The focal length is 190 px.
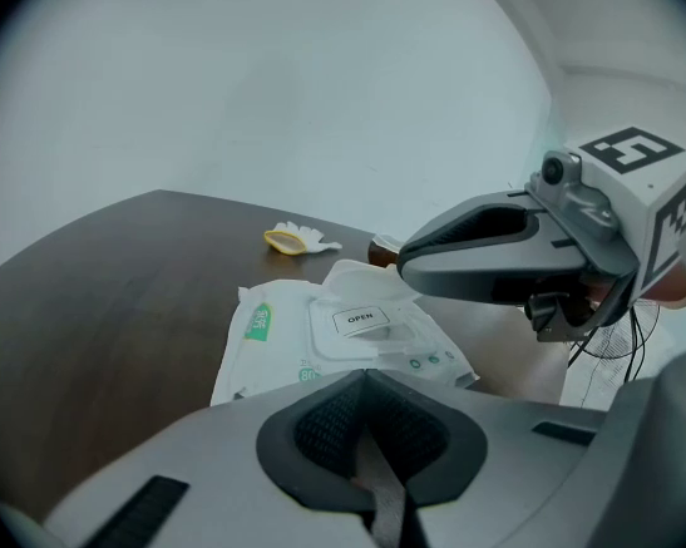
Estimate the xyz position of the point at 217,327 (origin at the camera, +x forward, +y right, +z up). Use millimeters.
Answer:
(161, -119, -49)

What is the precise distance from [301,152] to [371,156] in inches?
11.18

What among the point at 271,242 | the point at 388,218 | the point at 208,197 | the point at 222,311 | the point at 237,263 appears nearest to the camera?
the point at 222,311

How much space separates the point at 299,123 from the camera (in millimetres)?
572

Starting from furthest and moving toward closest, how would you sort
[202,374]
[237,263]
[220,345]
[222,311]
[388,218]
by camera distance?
[388,218], [237,263], [222,311], [220,345], [202,374]

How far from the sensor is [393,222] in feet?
2.939

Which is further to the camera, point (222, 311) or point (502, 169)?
point (502, 169)

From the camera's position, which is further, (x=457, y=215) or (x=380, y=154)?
(x=380, y=154)

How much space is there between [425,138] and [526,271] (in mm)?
961

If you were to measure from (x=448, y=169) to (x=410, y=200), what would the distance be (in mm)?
295

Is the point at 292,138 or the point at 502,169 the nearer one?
the point at 292,138

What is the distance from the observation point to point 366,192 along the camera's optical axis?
0.780 metres

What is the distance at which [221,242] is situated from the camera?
1.022 feet

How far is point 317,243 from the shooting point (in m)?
0.418

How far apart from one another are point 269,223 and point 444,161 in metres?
0.907

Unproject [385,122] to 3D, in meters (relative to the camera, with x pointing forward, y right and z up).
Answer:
(0.650, 0.159, 0.629)

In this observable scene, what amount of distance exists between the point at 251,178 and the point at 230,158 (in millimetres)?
103

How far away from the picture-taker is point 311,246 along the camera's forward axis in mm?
389

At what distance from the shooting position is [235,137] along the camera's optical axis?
1.737 feet

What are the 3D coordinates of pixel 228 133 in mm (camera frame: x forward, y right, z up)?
(516, -393, 470)

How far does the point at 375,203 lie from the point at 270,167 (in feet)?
1.502

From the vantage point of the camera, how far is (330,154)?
661 millimetres

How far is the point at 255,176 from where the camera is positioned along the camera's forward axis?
2.018 feet
